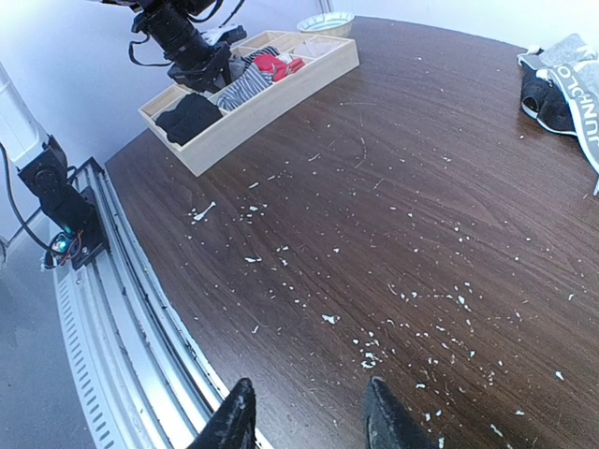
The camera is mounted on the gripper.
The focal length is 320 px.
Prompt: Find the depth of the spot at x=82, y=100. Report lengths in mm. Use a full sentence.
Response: The z-distance from the camera to the spot at x=82, y=100 is 516 millimetres.

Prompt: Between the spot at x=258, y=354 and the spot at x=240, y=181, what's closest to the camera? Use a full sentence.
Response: Checking the spot at x=258, y=354 against the spot at x=240, y=181, the one with less depth is the spot at x=258, y=354.

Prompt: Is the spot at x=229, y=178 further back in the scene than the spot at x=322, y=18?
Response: no

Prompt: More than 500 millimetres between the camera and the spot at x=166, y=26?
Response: no

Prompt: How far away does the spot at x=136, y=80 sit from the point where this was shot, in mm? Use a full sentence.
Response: The spot at x=136, y=80 has a depth from the camera of 571 millimetres.

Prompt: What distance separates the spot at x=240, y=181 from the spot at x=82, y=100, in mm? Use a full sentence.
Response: A straight line from the spot at x=240, y=181 to the spot at x=82, y=100 would be 449 millimetres long.

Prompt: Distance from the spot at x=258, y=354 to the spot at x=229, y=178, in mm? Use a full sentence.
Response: As the crow flies, the spot at x=229, y=178 to the spot at x=258, y=354 is 234 millimetres.

